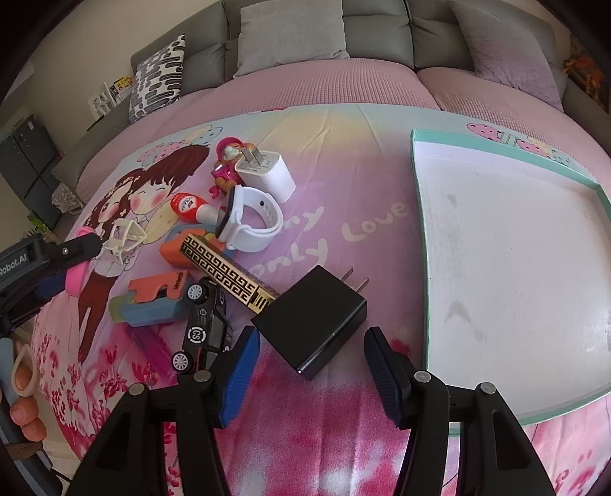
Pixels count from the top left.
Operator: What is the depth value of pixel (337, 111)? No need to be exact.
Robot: 11 inches
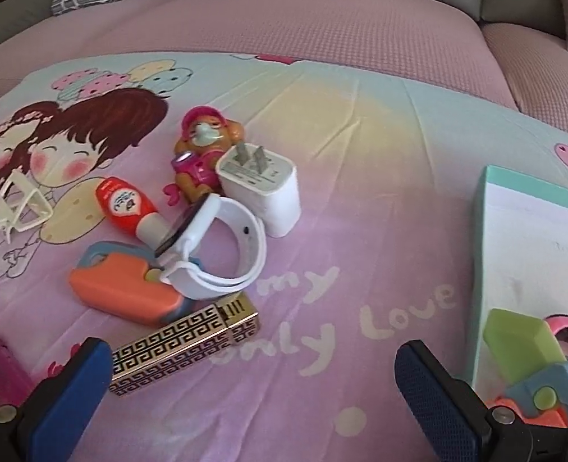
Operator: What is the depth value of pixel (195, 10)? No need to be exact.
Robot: 21 inches
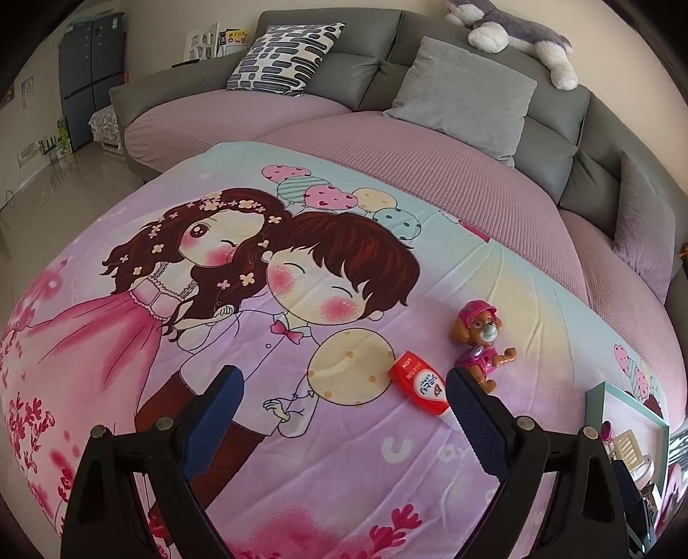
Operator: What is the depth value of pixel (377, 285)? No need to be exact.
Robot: 9 inches
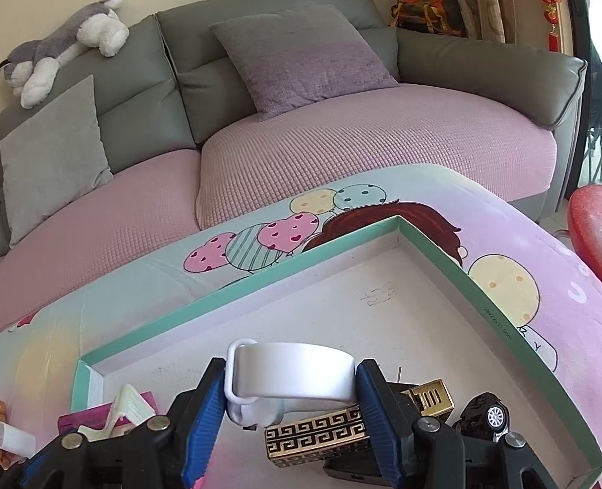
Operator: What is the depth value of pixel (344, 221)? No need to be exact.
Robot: 12 inches
